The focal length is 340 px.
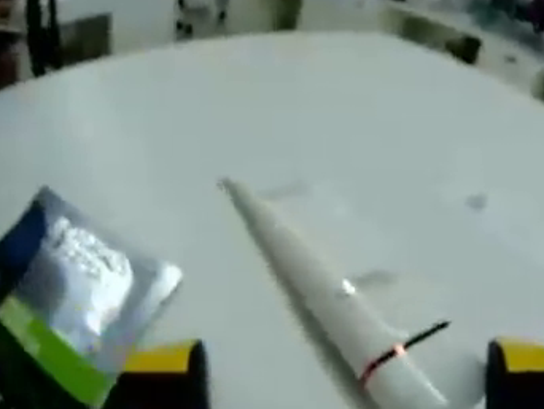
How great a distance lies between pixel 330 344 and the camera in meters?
0.136

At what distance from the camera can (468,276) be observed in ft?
0.548

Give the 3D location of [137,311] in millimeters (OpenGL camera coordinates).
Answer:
(-63, -47, -141)

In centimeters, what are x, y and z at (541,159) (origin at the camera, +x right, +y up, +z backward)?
(31.3, 5.4, -30.3)

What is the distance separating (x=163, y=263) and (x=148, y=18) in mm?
1897

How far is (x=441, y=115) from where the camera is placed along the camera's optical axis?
35.5 centimetres

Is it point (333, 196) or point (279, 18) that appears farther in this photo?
point (279, 18)

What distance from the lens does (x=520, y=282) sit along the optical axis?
162 mm

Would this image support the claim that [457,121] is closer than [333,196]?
No

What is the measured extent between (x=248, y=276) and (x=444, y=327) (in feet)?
0.306

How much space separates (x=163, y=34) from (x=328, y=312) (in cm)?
198.7

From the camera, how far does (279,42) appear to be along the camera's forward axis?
1.765ft

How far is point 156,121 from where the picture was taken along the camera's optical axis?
27.9 cm

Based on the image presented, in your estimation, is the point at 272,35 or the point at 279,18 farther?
the point at 279,18

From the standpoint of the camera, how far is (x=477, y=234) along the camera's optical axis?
0.640 ft

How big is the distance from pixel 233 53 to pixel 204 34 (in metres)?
3.184

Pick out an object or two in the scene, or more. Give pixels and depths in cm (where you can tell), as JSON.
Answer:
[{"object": "white tube", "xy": [339, 304], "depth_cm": 12.7}, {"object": "table", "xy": [514, 214], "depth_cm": 21.6}, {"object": "foil sachet", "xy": [21, 328]}]

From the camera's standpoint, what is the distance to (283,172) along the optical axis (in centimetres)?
23.4
